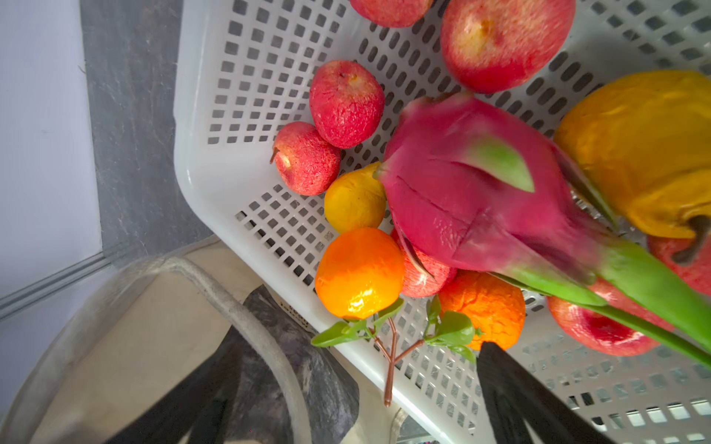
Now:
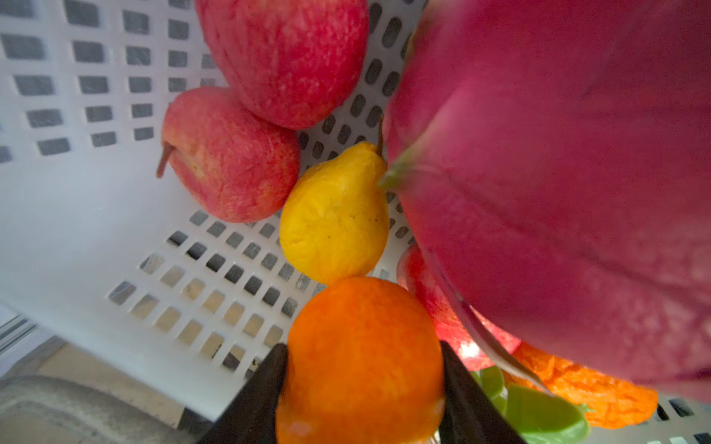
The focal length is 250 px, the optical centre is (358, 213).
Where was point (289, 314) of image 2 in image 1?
[319, 250]
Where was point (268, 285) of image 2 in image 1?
[309, 232]
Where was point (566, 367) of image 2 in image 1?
[469, 303]
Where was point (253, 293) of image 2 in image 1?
[301, 234]
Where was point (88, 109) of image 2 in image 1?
[248, 125]
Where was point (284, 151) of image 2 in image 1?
[331, 158]
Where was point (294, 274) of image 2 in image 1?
[325, 230]
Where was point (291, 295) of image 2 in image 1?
[321, 241]
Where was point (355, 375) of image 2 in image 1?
[350, 258]
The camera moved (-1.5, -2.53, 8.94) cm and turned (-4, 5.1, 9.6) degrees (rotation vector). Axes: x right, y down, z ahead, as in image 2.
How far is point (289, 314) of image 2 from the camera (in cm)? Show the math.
Match in image 1: (319, 250)
Lens distortion: small
With the camera's turn undone = (319, 250) rotated by (4, -5.1, -9.6) degrees = (302, 241)
Disparity in y = 241 - 314 = -73 px
Pixels from centre = 241 - 213 = 28 px
Depth = (focal length * move down - pixels from centre * move ahead) / disparity = (250 * (-2.53) - 28 * 8.94) / (-73) = (-632.5 - 250.32) / (-73) = -882.82 / (-73) = 12.1 cm
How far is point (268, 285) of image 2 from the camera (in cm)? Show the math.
Match in image 1: (309, 232)
Lens distortion: small
With the camera's turn undone = (309, 232) rotated by (4, -5.1, -9.6) degrees = (288, 225)
Disparity in y = 225 - 285 = -60 px
Pixels from centre = 225 - 213 = 12 px
Depth = (focal length * move down - pixels from centre * move ahead) / disparity = (250 * (-2.53) - 12 * 8.94) / (-60) = (-632.5 - 107.28) / (-60) = -739.78 / (-60) = 12.3 cm
